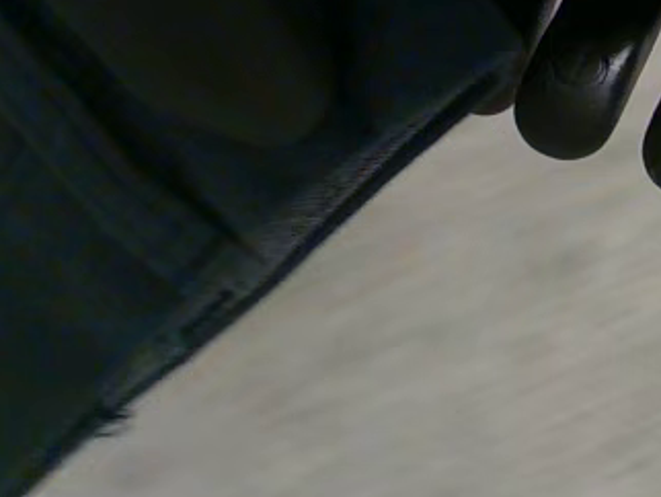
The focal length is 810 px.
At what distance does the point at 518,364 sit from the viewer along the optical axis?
1.735 ft

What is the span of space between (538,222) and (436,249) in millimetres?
72

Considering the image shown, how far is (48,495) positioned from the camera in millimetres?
574

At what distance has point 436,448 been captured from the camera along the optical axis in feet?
1.745

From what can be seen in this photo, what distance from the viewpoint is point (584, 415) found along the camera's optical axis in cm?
51.7

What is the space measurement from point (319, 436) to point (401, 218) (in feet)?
0.502

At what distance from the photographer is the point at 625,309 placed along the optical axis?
1.708 feet

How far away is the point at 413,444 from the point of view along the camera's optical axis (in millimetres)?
535

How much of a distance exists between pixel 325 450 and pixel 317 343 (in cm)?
6.9

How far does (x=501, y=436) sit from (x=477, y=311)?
8.2 cm

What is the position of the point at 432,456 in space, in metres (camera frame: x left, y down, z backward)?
(-0.067, 0.134, -0.531)

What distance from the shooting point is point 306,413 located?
550 millimetres

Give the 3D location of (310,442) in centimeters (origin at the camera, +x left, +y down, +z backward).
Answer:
(1.1, 12.6, -54.7)

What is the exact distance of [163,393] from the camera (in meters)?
0.570

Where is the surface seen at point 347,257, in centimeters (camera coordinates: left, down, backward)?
(-1.3, 0.6, -56.0)

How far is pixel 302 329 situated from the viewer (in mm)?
559

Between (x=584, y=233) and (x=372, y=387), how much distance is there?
0.175 m

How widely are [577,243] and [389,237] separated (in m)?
0.128
